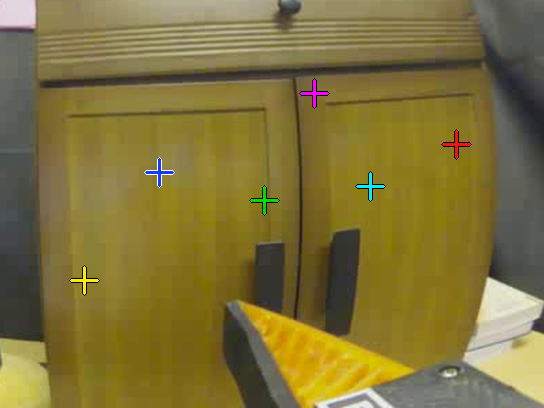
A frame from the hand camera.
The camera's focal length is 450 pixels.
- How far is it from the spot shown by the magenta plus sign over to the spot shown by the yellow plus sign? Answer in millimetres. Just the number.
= 358
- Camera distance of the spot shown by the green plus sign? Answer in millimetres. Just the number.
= 513
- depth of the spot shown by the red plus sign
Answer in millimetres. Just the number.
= 607
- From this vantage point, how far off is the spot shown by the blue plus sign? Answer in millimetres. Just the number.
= 467
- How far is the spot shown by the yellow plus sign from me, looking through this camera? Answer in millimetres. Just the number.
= 455
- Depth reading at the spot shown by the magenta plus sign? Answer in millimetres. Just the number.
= 513
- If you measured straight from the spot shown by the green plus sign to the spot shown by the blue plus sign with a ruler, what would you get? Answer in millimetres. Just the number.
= 128
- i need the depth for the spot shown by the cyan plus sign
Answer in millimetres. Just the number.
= 559
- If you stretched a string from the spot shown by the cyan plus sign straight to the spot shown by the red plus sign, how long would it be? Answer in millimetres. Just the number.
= 167
